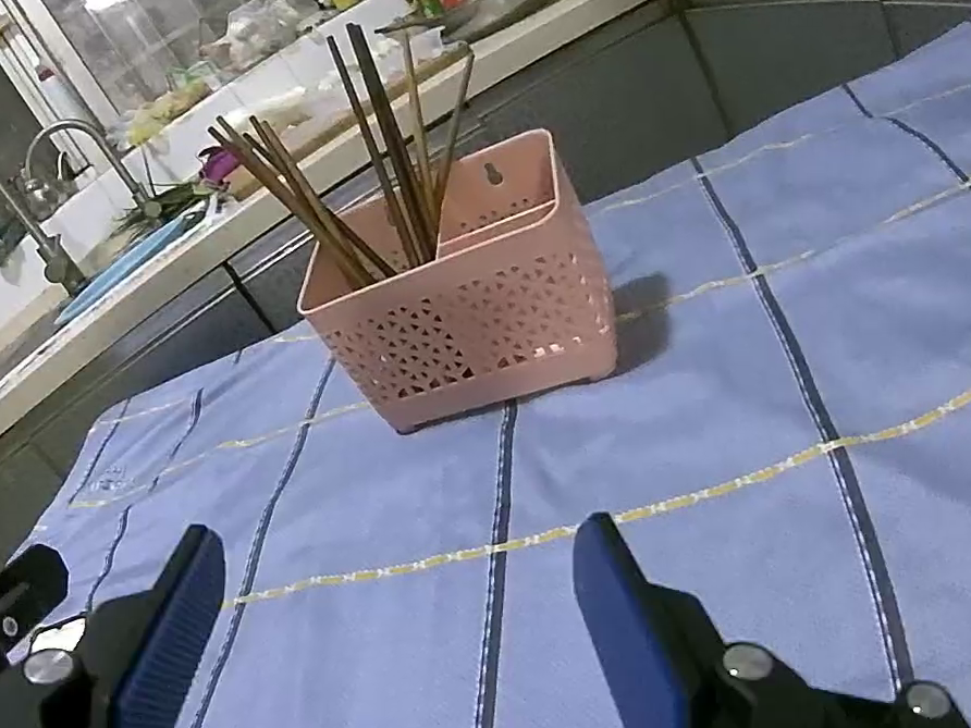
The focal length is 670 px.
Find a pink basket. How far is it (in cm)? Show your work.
Location: (509, 313)
Edge pixels: (330, 349), (593, 242)
Span in the image = sqrt((593 - 330)**2 + (349 - 242)**2) = 284 px
Real span ~ 16.2 cm
Depth = focal length * real span / span in the image = 670 * 16.2 / 284 = 38.2 cm
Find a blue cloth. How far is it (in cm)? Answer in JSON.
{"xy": [902, 416], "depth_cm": 23.1}
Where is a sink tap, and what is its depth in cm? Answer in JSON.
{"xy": [62, 269], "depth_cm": 109.3}
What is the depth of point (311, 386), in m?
0.538
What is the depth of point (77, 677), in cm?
7.6
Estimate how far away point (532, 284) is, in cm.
33.8
